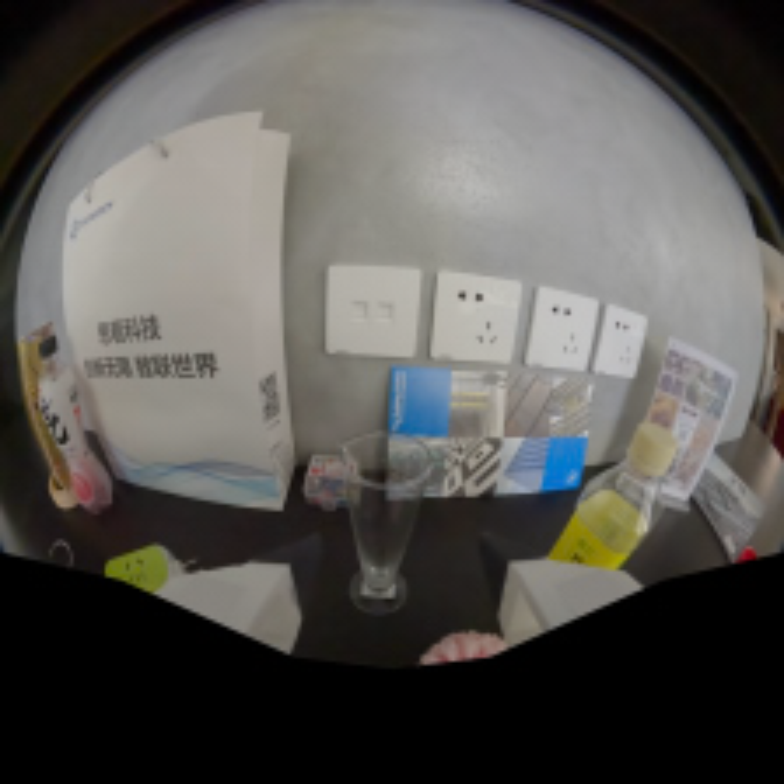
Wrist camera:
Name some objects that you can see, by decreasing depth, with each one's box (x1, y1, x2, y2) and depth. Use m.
blue brochure: [388, 368, 592, 497], 0.312 m
white wall socket: [592, 304, 648, 378], 0.288 m
white wall socket: [525, 287, 598, 371], 0.282 m
white wall socket: [430, 273, 522, 364], 0.279 m
white wall socket: [326, 266, 420, 357], 0.278 m
clear glass vase: [343, 430, 434, 616], 0.167 m
yellow liquid bottle: [550, 424, 676, 570], 0.127 m

